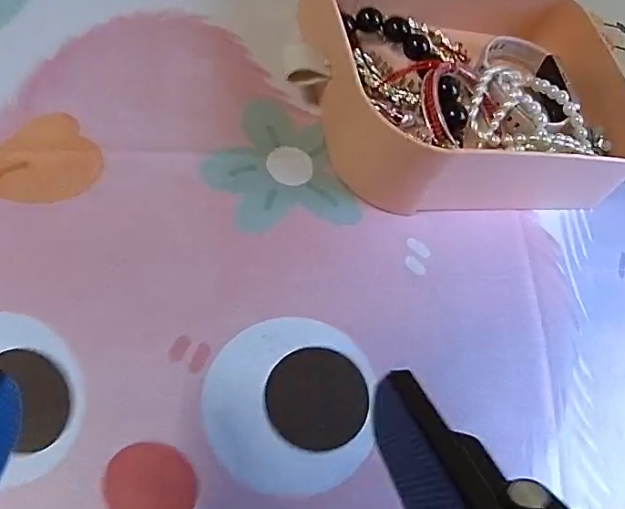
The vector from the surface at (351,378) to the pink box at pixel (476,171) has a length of 9.8cm.
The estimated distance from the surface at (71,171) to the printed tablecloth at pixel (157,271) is 6.1cm.
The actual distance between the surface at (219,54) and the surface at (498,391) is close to 20.8cm.
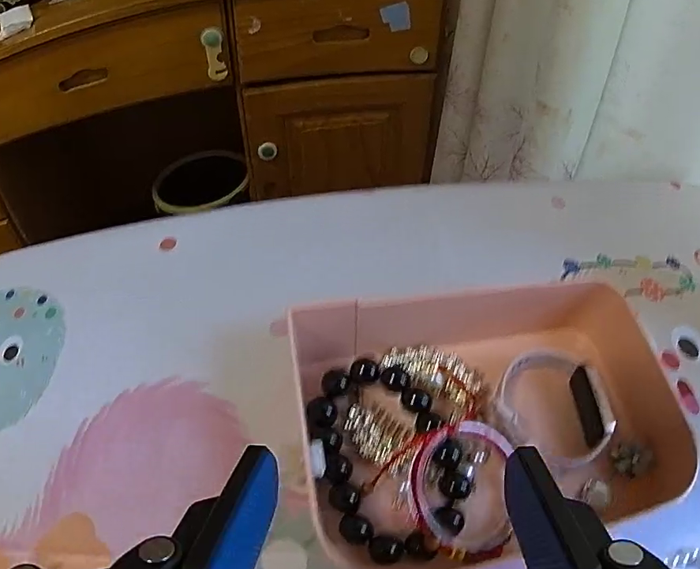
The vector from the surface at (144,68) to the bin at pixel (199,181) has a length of 46.5cm.
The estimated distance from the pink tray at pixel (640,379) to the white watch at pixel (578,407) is 3.7cm.
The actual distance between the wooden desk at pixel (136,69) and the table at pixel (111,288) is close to 52.3cm.
